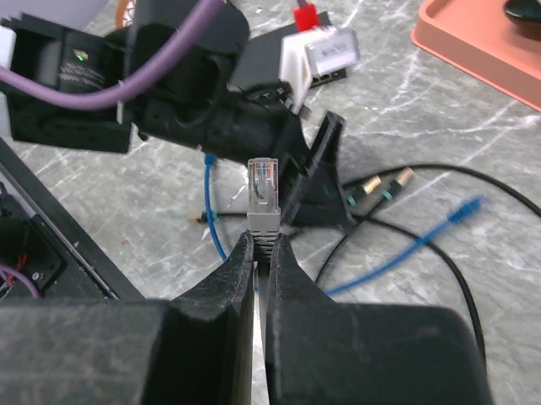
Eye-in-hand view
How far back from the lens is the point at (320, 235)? 380 mm
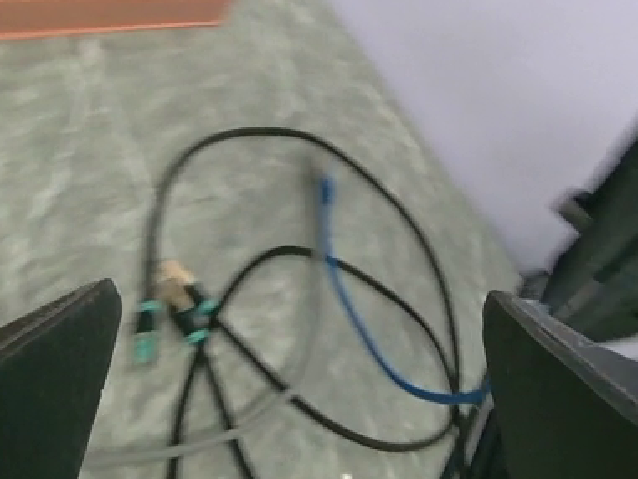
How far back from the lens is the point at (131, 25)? 517 mm
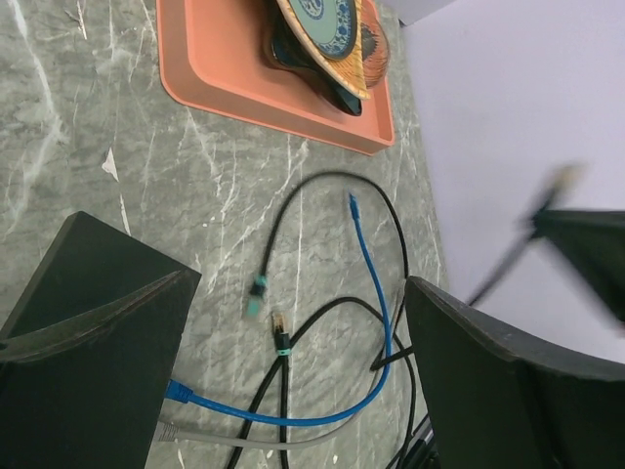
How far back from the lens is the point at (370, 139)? 514 mm
